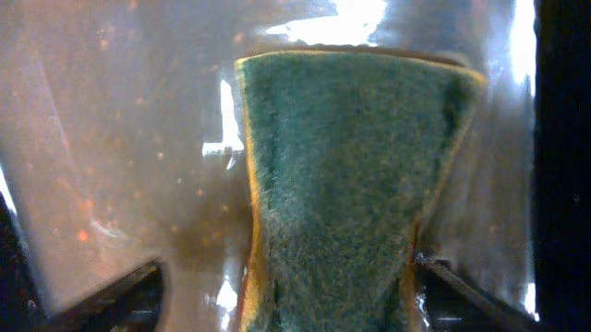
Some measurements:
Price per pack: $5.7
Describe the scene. A dark green, rough-textured piece with yellowish-orange edges lies on a shiny, translucent-looking surface with bright reflections and small orange specks. Dark areas border the left and right sides, and blurry dark gripper tips show near the bottom.
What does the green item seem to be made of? Rough, fibrous scouring material
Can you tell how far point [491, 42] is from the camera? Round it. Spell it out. three inches
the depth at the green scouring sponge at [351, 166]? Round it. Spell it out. three inches
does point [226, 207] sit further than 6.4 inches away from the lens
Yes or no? no
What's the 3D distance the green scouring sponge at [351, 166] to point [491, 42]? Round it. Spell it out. two inches
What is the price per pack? The price per pack is $5.7.
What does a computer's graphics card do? It processes and produces the images shown on the screen.
